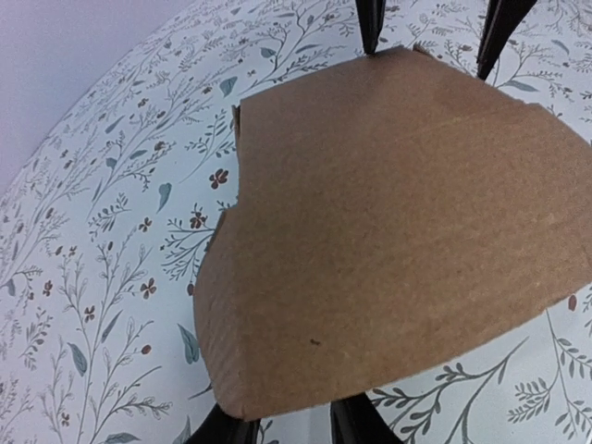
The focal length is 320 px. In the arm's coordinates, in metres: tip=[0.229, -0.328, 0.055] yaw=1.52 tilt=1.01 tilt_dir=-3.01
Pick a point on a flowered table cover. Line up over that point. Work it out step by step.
Flowered table cover: pixel (109, 213)
Spot straight below the gripper: (324, 384)
Offset right in the image ≈ -0.186 m
Offset up in the image ≈ 0.128 m
Image right, in the arm's axes = (cos(yaw), sin(yaw)) = (cos(1.52), sin(1.52)) = (0.051, 0.999)
Image up, in the arm's axes = (-sin(yaw), cos(yaw)) = (-0.999, 0.051)
Move = offset right × image right + offset up × image up = -0.186 × (0.051, 0.999) + 0.128 × (-0.999, 0.051) = (-0.137, -0.179) m
Target = tip + move = (0.229, -0.328) + (-0.137, -0.179) = (0.092, -0.507) m
Length of the move = √((-0.137)² + (-0.179)²) = 0.225 m
Lined up before the move (within 0.02 m)? 0.225 ≥ 0.02, so no
